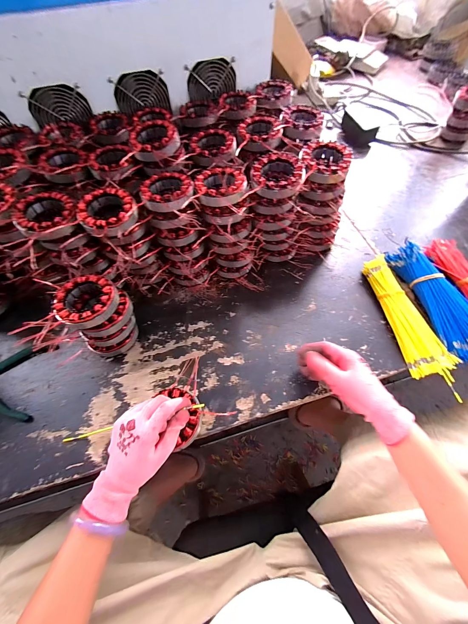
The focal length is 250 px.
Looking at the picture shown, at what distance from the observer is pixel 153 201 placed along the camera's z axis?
39.1 cm

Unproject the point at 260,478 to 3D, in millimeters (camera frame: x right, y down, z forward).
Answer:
(89, 556, 827)

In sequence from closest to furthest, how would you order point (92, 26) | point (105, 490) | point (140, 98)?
point (105, 490) → point (92, 26) → point (140, 98)

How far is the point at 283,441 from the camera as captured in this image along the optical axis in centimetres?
86.5

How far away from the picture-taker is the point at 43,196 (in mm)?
391

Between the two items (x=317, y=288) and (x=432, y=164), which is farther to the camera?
(x=432, y=164)

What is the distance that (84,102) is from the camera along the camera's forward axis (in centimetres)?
51.3

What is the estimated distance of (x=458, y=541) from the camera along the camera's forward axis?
27.0cm

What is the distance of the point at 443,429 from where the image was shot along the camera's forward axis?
450mm

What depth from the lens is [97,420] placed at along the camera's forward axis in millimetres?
394

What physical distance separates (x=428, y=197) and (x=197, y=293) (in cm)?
67.0

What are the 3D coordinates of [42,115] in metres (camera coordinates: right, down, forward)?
(-0.391, -0.402, 0.505)

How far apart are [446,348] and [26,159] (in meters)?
0.809

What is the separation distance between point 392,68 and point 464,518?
1.538 m

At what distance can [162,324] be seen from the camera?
0.488m

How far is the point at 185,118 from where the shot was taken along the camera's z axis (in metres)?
0.533

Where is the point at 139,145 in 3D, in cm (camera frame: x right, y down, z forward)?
(-16.2, -28.5, 42.4)

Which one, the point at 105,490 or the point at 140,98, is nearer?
the point at 105,490

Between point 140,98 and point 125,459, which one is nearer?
point 125,459

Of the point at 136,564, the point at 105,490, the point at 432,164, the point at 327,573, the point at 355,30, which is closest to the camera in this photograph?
the point at 105,490

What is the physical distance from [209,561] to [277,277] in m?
0.505

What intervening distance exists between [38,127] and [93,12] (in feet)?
0.752

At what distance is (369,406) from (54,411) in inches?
18.85
